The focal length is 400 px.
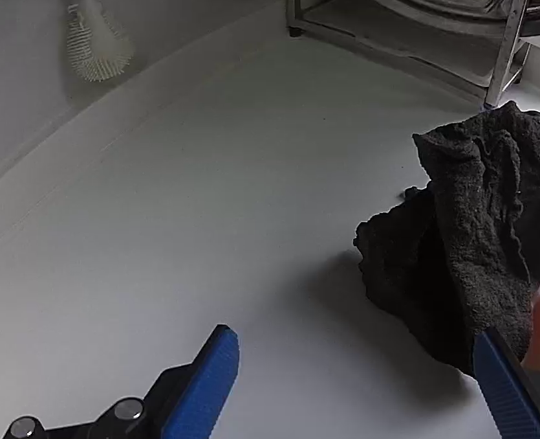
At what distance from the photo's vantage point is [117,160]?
0.29m

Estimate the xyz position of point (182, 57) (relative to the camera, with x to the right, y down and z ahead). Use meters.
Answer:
(-0.080, -0.136, 0.317)

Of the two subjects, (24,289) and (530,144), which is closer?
(530,144)

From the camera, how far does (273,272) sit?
215 mm

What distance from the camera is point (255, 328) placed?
0.20 meters

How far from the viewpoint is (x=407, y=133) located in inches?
10.67

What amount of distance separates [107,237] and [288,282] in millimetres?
126

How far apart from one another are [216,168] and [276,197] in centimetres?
5.2

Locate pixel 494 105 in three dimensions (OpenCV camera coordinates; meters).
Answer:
(0.174, -0.093, 0.269)

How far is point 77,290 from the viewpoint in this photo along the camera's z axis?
0.740ft

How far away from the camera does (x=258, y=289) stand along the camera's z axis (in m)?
0.21

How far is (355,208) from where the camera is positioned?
0.770 feet

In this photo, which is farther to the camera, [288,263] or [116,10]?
[116,10]

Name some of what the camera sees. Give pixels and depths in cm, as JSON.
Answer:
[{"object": "dark grey rag", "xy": [477, 236], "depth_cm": 14.6}, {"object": "white brush", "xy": [96, 41], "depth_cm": 24.5}, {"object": "white counter", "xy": [163, 248], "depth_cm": 23.5}]

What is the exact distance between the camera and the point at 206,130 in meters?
0.30

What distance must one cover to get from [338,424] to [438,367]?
56 mm

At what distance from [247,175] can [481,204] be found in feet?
0.52

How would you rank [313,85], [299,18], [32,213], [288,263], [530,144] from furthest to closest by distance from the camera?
[299,18]
[313,85]
[32,213]
[288,263]
[530,144]
